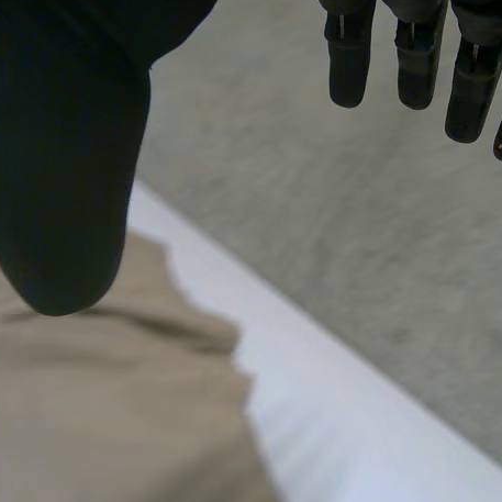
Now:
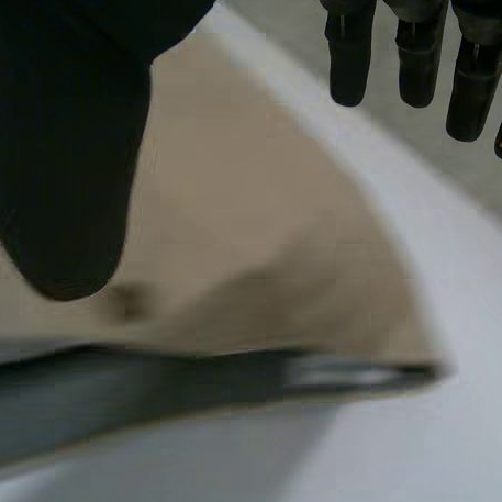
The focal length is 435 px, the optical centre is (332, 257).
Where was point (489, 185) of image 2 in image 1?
[429, 382]
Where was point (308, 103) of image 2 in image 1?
[256, 315]
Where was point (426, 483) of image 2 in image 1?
out of view
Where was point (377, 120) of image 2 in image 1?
[321, 321]
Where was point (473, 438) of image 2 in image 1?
out of view
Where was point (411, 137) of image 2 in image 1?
[354, 338]
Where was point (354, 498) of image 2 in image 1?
out of view
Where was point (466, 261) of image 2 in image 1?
[413, 478]
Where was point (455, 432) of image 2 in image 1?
out of view
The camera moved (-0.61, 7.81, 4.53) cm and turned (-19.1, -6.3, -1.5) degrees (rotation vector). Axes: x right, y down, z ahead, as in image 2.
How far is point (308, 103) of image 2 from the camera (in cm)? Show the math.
In image 1: (256, 315)
Lens distortion: small
Without the rotation = (256, 315) rotated by (19.1, 6.3, 1.5) degrees = (305, 167)
Parallax in y = 167 - 103 = 64 px
Pixels from centre = 167 - 257 = -90 px
Depth = (focal length × move down - pixels from centre × move ahead) / parallax = (435 × 7.81 - (-90) × 4.53) / 64 = (3397.35 - (-407.7)) / 64 = 3805.05 / 64 = 59.5 cm
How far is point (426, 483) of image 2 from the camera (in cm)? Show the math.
In image 1: out of view, so can't triangulate
Depth by eye ≈ 25.0 cm
